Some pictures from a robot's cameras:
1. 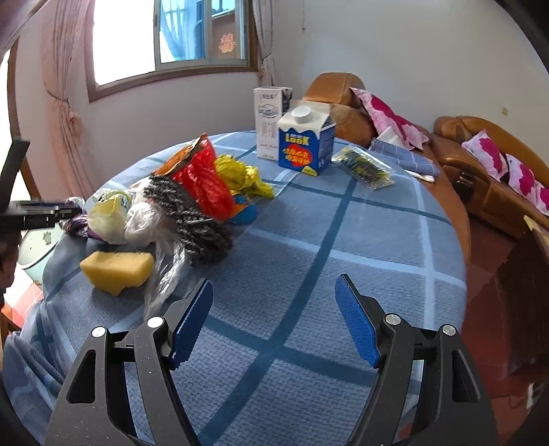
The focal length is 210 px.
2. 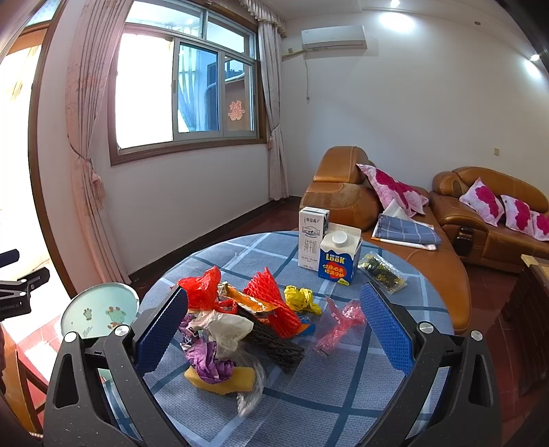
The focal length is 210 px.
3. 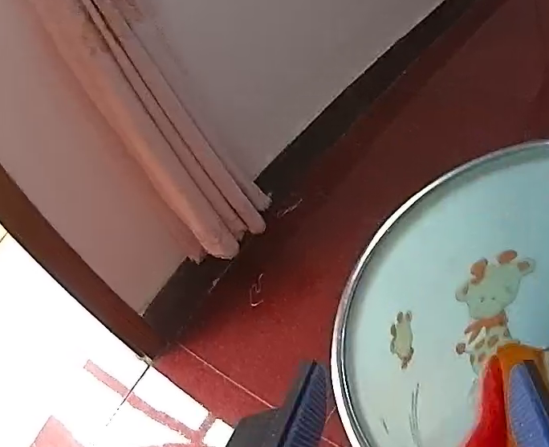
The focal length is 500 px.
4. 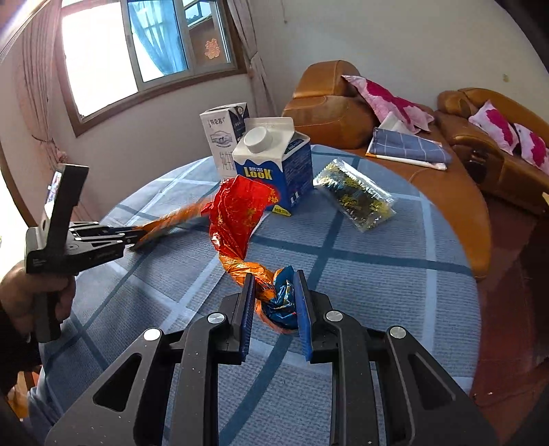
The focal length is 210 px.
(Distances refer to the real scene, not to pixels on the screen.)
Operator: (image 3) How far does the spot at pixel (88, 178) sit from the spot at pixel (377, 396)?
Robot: Around 88.3 centimetres
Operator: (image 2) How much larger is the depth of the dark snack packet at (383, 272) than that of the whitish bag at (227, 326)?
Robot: Around 18.3 centimetres
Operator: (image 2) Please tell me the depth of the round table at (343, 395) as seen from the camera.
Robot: Around 18.4 centimetres
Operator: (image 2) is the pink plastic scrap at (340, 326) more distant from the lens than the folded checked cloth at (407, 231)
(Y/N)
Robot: N
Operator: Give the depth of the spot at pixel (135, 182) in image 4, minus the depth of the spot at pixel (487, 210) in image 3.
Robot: 98.9 centimetres
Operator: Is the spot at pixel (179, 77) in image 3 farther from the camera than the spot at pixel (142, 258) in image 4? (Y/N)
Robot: Y
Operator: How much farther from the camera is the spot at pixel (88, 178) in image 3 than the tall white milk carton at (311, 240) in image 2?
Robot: 53.3 centimetres
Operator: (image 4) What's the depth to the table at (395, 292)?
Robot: Around 14.6 centimetres
